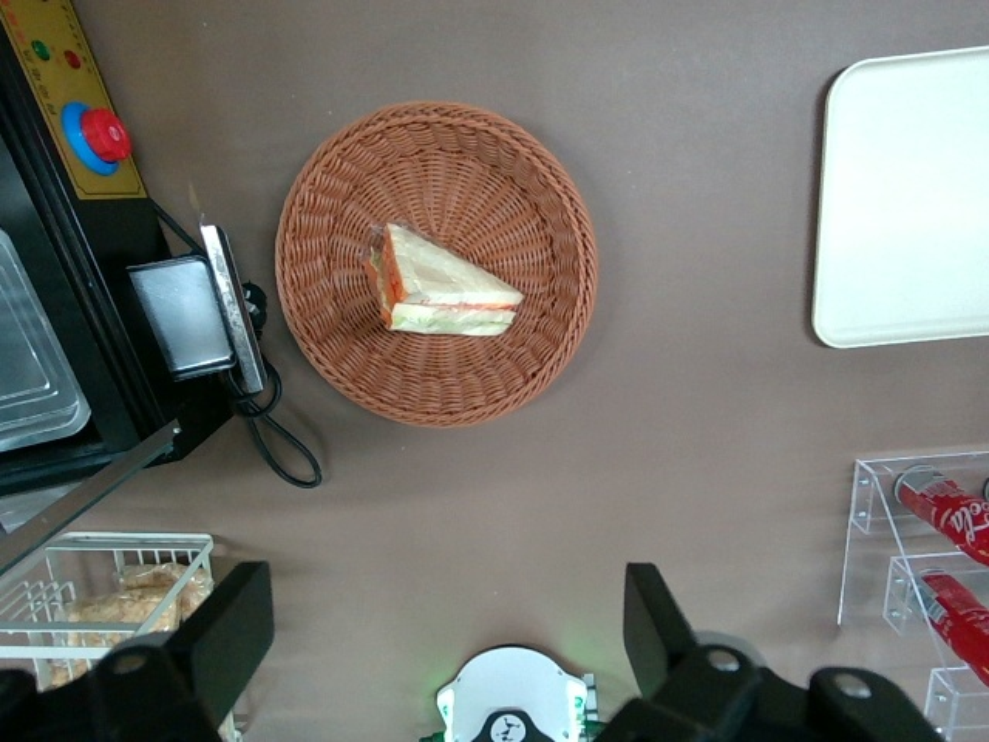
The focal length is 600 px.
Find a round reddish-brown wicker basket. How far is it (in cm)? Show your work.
Location: (340, 203)
Opposite edges: (435, 102), (435, 425)
Span in pixels = 425 - 102 = 323 px
Real span ≈ 29.1 cm
Distance = focal length * real span / span in pixels = 600 * 29.1 / 323 = 54.1 cm
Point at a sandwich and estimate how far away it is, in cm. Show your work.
Location: (450, 285)
Opposite edges: (370, 263), (501, 333)
Span in pixels = sqrt((501 - 370)^2 + (333 - 263)^2) = 149 px
Real span ≈ 13.8 cm
Distance = focal length * real span / span in pixels = 600 * 13.8 / 149 = 55.6 cm
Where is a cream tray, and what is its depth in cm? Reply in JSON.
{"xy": [910, 203], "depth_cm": 56.5}
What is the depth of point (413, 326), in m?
0.49
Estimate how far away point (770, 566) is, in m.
0.70
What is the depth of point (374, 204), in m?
0.56
